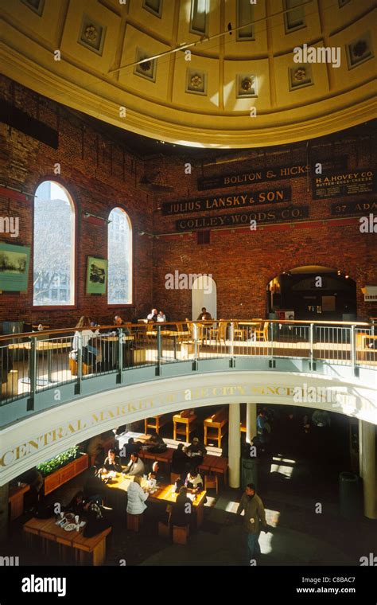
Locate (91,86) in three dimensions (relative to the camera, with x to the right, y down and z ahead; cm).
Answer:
(-257, -570, 916)

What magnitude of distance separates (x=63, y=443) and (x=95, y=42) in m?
9.65

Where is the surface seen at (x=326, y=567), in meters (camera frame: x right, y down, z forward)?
(2.83, 5.42, 7.11)

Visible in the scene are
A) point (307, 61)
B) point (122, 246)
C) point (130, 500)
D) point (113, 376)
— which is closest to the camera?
point (113, 376)

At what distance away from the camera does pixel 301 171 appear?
1284cm

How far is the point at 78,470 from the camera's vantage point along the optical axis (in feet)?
36.0

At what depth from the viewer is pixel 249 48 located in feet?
33.3

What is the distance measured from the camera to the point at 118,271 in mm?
13617

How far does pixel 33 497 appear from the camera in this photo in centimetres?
916

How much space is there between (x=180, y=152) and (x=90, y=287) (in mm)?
6918

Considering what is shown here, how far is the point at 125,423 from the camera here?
696 centimetres

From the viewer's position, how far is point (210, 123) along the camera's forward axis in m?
11.0

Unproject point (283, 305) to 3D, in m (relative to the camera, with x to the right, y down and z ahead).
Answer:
(4.91, 0.14, 17.92)

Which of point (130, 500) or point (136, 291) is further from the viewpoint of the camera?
point (136, 291)

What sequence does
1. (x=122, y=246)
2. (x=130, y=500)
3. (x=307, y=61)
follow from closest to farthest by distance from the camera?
(x=130, y=500)
(x=307, y=61)
(x=122, y=246)

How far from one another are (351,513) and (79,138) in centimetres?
1359

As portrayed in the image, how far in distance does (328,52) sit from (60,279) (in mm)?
10129

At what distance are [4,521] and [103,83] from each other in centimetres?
1121

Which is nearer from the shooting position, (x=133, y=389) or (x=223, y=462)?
(x=133, y=389)

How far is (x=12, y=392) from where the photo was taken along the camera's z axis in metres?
4.98

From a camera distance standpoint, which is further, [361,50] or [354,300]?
[354,300]

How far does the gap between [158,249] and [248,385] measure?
8.36 m

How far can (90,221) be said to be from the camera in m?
11.7
